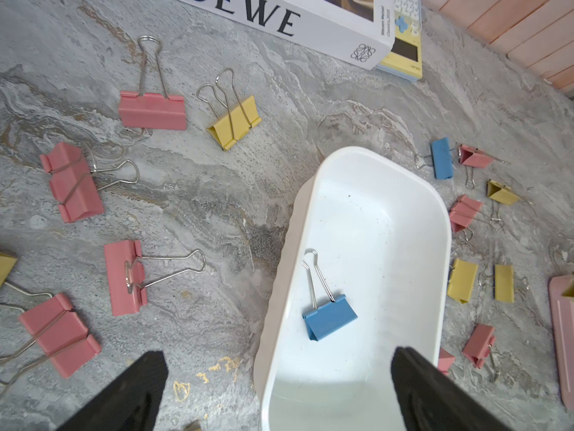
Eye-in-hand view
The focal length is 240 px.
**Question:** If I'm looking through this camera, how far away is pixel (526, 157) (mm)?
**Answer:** 441 mm, roughly.

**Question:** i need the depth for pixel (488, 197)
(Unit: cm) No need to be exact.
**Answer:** Maybe 38 cm.

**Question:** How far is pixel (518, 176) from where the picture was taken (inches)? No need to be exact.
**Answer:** Its depth is about 17 in.

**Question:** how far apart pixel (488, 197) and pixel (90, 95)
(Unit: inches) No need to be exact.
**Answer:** The distance is about 20 in.

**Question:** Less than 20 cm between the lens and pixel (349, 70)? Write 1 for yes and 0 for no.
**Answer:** 0

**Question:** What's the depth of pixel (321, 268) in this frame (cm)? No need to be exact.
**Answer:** Close to 26 cm.

